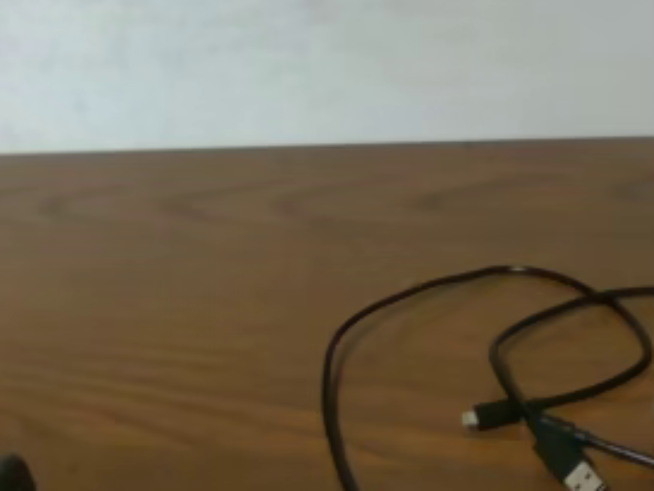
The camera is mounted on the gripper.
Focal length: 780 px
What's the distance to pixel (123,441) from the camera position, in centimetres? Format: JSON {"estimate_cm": 38.8}
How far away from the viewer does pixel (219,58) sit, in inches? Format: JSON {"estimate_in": 26.1}
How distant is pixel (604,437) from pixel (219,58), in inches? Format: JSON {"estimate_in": 18.2}
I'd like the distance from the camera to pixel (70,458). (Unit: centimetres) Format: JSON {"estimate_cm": 38.5}
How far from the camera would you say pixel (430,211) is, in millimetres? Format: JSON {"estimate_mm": 531}
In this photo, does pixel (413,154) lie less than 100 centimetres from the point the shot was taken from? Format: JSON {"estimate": true}
